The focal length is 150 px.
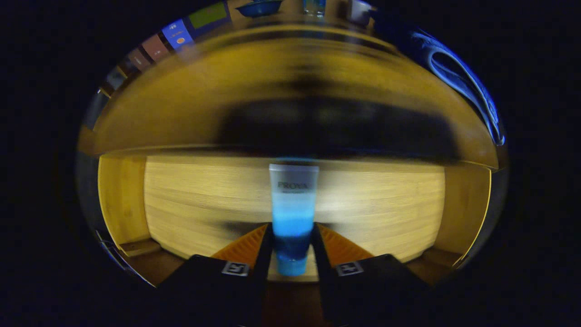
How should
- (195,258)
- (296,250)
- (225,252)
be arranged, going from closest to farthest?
1. (195,258)
2. (225,252)
3. (296,250)

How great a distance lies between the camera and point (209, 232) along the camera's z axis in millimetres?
148

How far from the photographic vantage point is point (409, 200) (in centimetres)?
13.7

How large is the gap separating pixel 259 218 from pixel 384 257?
0.400ft

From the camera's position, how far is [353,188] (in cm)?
14.0

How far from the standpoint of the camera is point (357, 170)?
0.453 feet

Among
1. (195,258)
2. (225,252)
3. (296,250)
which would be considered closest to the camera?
(195,258)

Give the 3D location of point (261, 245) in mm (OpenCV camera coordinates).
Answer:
(-25, 66, 98)

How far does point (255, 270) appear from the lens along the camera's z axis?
2.45 inches

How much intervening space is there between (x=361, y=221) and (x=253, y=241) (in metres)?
0.112

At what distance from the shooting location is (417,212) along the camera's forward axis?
0.137 m

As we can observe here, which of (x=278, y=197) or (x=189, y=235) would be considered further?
(x=189, y=235)

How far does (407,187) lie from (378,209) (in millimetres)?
48

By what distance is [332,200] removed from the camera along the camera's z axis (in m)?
0.141

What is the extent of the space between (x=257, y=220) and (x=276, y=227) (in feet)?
0.109

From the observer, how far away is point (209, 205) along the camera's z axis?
0.479ft

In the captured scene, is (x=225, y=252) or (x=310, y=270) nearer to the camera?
(x=225, y=252)

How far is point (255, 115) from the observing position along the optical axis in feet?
0.368

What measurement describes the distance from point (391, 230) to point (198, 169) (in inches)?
9.66

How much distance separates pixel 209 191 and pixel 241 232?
0.209ft

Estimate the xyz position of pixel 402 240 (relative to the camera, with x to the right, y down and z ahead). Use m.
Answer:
(0.148, 0.111, 0.140)

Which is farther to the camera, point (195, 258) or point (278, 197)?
point (278, 197)

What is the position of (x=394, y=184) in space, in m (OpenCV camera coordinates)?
(0.111, 0.019, 0.137)
